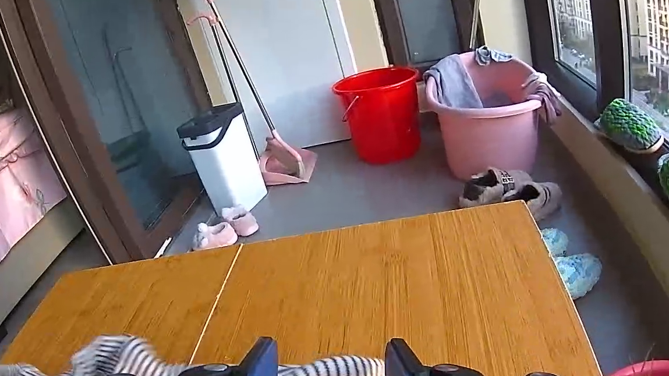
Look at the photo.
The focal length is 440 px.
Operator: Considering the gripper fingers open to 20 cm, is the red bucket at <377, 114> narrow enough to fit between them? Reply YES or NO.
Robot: NO
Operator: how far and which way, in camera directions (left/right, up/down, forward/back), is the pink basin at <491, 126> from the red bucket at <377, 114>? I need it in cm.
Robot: 31.5 to the right / 12.2 down / 32.7 back
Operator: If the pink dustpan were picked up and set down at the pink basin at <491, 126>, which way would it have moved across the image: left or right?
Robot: right
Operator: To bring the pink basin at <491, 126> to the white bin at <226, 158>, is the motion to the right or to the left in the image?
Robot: left
